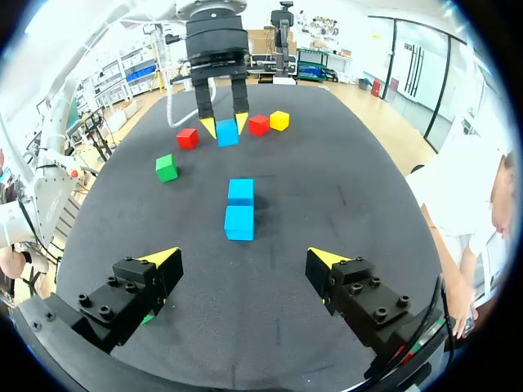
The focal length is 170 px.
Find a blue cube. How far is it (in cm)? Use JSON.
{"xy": [239, 226], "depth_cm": 17.6}
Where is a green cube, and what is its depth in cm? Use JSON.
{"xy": [166, 163], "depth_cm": 24.9}
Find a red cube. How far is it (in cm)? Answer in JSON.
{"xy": [188, 138], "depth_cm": 29.7}
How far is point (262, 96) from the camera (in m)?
0.475
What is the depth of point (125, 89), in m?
2.947
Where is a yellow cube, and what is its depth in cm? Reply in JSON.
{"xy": [280, 118], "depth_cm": 32.7}
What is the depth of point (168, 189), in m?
0.252
